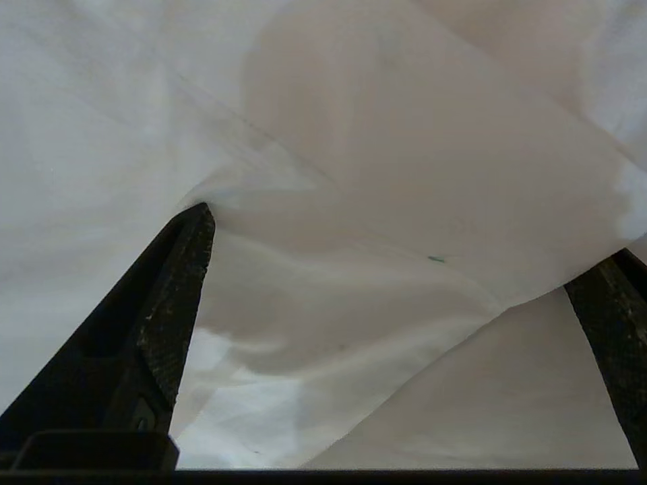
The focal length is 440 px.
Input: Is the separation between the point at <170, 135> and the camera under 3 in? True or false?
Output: False
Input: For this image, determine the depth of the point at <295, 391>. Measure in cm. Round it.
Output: Looks like 13 cm.
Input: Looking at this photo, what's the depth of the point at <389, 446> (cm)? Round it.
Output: I'd estimate 14 cm.
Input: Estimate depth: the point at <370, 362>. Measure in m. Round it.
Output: The camera is 0.12 m from the point at <370, 362>.
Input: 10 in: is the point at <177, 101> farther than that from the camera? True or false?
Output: False
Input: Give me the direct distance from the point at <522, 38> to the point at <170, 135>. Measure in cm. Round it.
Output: Around 10 cm, point to point.
